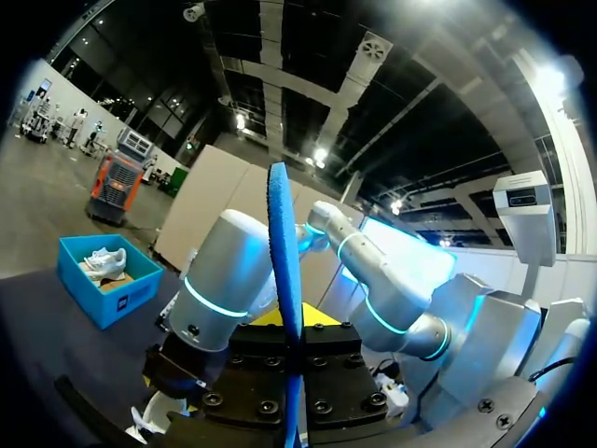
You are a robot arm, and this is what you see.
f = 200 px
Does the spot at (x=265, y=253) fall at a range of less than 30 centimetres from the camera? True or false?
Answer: true
